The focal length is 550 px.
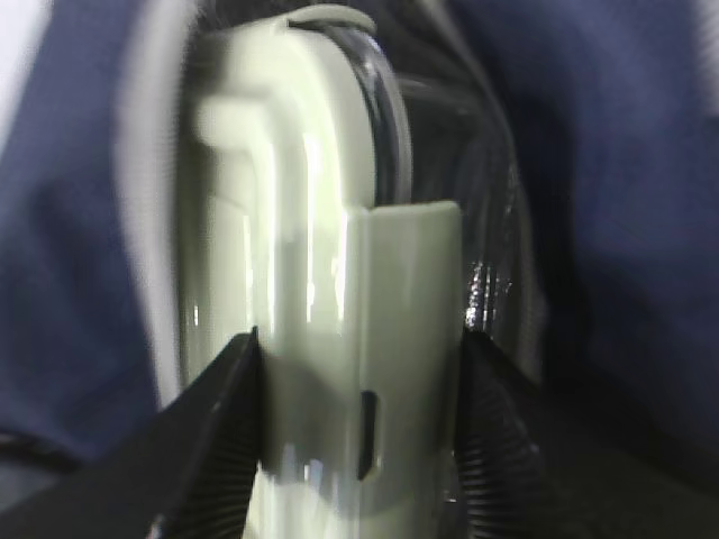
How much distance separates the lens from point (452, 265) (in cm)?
9.8

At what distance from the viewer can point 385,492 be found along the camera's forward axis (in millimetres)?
99

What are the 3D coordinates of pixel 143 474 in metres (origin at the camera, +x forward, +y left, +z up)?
(0.068, 0.027, -0.028)

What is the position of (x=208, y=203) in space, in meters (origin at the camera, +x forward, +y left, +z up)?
(0.131, 0.036, 0.011)

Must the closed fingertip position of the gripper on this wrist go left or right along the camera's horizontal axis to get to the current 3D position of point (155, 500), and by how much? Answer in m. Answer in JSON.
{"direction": "left", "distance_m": 0.022}

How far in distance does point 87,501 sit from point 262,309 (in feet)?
0.153

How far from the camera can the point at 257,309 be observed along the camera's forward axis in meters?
0.107

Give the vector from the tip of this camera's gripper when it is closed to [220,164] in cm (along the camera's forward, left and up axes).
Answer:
(0.0, 3.0, 4.4)

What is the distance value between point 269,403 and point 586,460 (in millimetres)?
59

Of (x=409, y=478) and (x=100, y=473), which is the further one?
(x=409, y=478)

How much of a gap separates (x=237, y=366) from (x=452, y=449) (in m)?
0.047

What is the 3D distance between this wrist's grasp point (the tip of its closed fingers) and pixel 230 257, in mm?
37

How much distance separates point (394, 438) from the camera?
97mm

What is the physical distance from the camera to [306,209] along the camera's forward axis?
0.094 metres

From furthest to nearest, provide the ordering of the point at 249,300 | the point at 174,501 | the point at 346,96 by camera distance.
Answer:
1. the point at 249,300
2. the point at 346,96
3. the point at 174,501

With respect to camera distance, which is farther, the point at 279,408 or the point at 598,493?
the point at 279,408

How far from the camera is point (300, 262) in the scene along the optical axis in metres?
0.097

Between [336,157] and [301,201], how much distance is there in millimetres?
11

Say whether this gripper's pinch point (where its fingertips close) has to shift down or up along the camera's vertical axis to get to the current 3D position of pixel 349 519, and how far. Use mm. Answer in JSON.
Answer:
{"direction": "down", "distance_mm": 23}

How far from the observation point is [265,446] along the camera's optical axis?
0.106 meters

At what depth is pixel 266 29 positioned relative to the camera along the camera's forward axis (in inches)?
4.00

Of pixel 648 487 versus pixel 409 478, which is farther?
pixel 409 478

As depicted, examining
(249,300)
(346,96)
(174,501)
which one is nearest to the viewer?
(174,501)

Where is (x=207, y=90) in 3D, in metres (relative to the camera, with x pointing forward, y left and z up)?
(0.119, 0.033, 0.034)

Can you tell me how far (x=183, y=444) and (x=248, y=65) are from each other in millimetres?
69

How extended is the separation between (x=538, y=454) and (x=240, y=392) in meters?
0.048

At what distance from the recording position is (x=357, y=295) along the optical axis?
90mm
